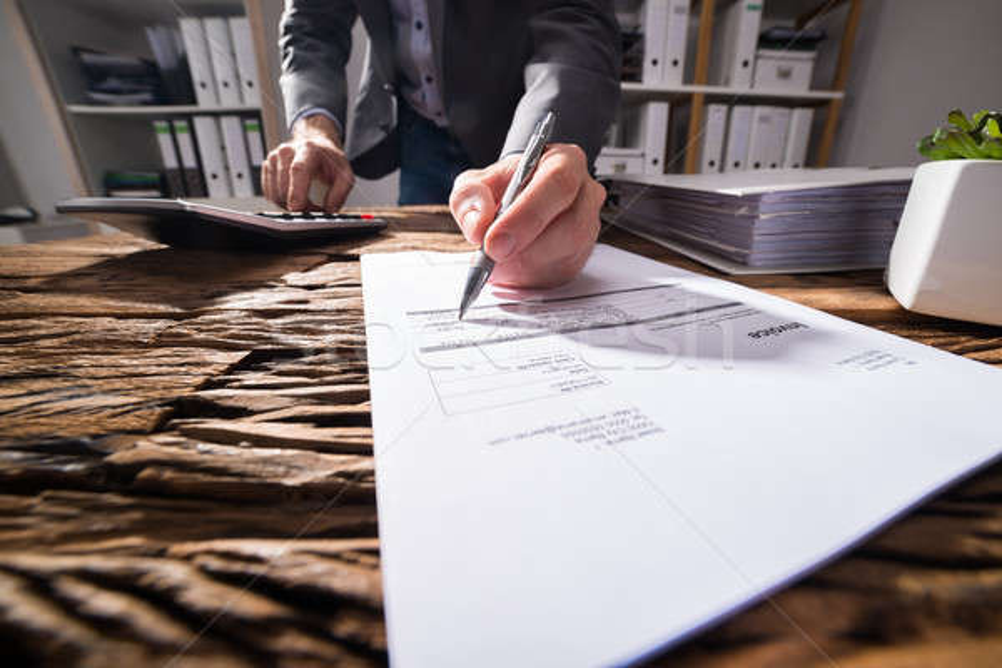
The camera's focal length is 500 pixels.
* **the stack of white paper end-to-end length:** 31.0 centimetres.
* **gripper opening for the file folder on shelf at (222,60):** 6.9 centimetres.
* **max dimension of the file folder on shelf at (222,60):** 28.0 centimetres.
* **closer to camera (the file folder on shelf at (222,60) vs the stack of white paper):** The stack of white paper.
